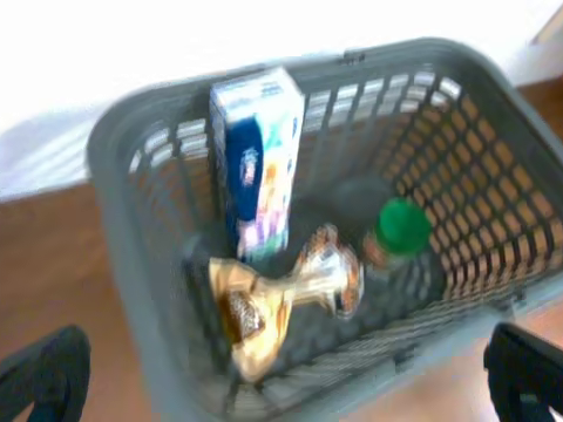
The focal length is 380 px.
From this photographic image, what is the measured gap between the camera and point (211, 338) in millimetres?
494

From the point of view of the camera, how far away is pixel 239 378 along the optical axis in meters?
0.48

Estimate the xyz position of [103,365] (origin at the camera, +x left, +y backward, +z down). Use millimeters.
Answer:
(226, -495, 197)

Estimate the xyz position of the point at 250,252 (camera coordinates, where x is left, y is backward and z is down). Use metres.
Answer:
(0.042, -0.526, 0.057)

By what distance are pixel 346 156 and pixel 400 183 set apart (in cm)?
11.1

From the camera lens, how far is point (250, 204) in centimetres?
42.5

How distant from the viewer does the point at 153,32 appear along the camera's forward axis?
42.7 cm

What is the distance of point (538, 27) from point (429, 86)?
0.38 m

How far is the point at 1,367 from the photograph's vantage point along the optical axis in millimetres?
71

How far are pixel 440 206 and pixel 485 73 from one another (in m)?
0.19

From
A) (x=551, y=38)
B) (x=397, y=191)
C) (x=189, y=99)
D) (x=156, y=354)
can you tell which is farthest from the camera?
(x=551, y=38)

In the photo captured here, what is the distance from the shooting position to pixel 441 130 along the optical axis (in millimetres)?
493

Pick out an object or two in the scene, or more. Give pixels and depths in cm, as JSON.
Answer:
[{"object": "tissue pack", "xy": [260, 158], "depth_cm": 37.0}, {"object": "basket", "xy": [131, 281], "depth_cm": 26.8}, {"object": "jar", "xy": [399, 226], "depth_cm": 47.1}, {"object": "snack bag", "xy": [272, 306], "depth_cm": 49.1}]

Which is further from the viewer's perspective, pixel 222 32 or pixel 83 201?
pixel 83 201

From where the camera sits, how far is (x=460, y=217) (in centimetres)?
50.9

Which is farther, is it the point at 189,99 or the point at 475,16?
the point at 475,16

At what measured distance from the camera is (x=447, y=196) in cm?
53.0

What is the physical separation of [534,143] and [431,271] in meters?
0.25
